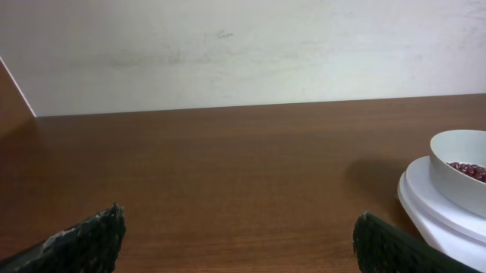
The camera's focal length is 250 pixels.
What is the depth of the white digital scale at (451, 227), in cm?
26.1
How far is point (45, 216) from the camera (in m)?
0.33
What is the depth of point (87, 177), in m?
0.41
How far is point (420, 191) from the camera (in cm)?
28.4
